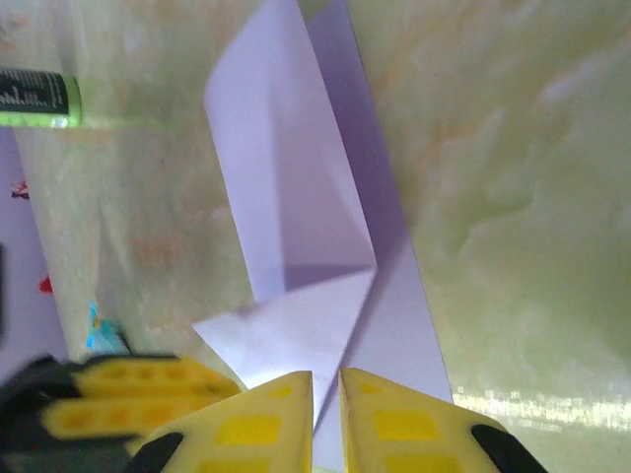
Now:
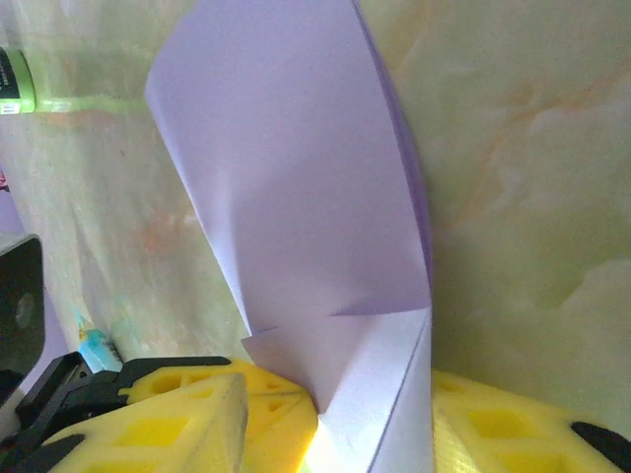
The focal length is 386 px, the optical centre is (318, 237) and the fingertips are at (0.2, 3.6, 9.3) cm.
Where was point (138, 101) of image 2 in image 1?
[183, 123]
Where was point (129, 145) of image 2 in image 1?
[169, 155]
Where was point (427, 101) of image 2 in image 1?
[390, 128]
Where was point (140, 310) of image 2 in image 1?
[157, 297]
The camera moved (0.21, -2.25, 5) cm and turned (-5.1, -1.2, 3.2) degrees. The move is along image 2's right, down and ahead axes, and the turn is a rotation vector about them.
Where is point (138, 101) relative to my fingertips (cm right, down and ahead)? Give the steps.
Same point in image 1: (183, 123)
Lens distortion: small
Without the rotation = (183, 123) rotated by (5.1, 1.2, -3.2) degrees = (181, 93)
Shift in x = 181 - 138 = 43 px
Pixels from centre = 181 - 318 = -137 px
Depth = (focal length · move right - pixels from centre · move ahead) / shift = (386 · 0.21 - (-137) · 5) / 43 = (81.06 - (-685)) / 43 = 766.06 / 43 = 17.8 cm
Right of the camera ≈ -8.4 cm
Down from the camera ≈ -6.4 cm
Offset = (right, down, depth) - fingertips = (-8.4, -6.4, 17.8) - (0.2, 3.6, 9.3) = (-8.6, -10.0, 8.5) cm
If I closed now, would that point be between the fingertips? no
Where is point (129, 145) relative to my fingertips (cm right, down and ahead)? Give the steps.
Same point in image 1: (169, 155)
Lens distortion: small
Without the rotation = (169, 155) rotated by (5.1, 1.2, -3.2) degrees = (170, 128)
Shift in x = 170 - 129 = 41 px
Pixels from centre = 170 - 318 = -148 px
Depth = (focal length · move right - pixels from centre · move ahead) / shift = (386 · 0.21 - (-148) · 5) / 41 = (81.06 - (-740)) / 41 = 821.06 / 41 = 20.0 cm
Right of the camera = (x - centre x) · depth / focal length = (129 - 318) · 20.0 / 386 = -9.8 cm
Down from the camera = (y - centre y) · depth / focal length = (145 - 237) · 20.0 / 386 = -4.8 cm
Offset = (right, down, depth) - fingertips = (-9.8, -4.8, 20.0) - (0.2, 3.6, 9.3) = (-10.0, -8.4, 10.7) cm
If I closed now, would that point be between the fingertips? no
